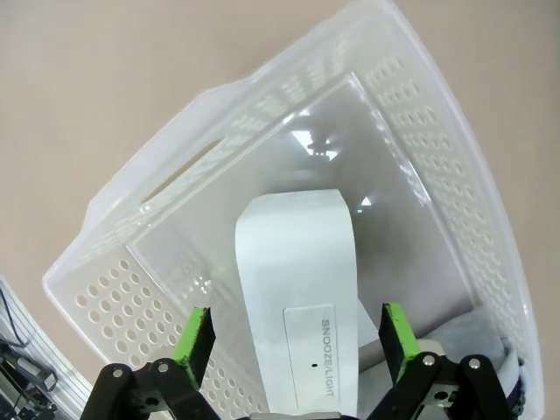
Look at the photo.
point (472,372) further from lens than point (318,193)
no
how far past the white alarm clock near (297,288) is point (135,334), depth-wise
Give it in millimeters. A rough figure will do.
51 millimetres
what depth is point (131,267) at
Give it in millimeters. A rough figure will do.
202 millimetres
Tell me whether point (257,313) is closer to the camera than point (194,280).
yes
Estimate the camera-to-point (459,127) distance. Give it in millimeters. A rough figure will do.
98 millimetres
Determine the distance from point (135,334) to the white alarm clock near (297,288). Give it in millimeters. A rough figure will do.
119 millimetres
